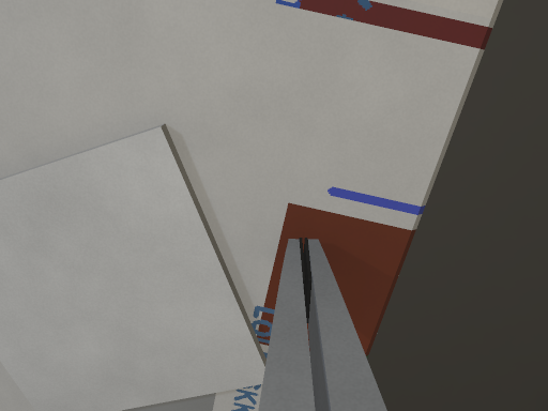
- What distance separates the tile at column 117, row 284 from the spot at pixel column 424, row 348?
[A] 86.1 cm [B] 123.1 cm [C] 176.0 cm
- [B]
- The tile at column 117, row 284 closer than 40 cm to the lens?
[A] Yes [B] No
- [A]
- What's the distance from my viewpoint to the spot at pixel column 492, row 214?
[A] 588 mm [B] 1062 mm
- [B]
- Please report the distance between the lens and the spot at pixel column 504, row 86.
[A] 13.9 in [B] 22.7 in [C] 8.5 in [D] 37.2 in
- [D]
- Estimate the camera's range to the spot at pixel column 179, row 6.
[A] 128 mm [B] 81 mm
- [A]
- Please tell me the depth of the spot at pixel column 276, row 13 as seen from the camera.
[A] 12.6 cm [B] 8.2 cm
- [A]
